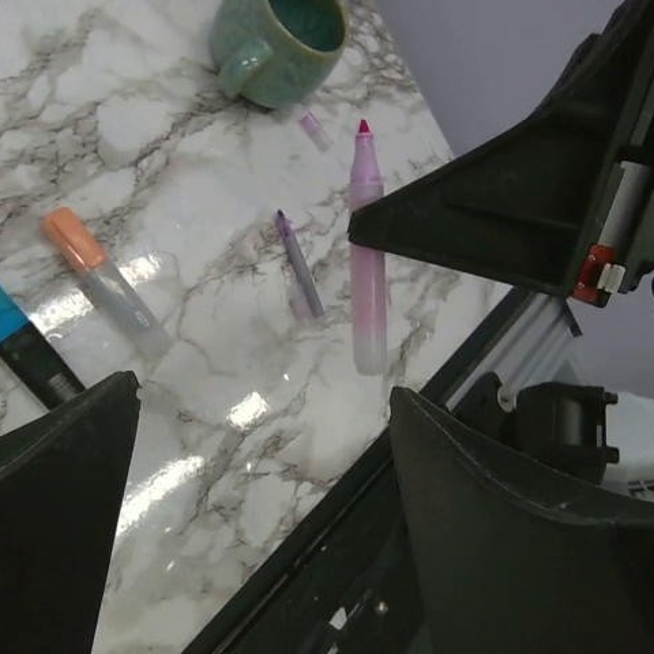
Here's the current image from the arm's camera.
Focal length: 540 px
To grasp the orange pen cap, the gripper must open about 21 millimeters.
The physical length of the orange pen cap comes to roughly 44 millimeters.
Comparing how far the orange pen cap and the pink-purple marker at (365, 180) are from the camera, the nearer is the pink-purple marker.
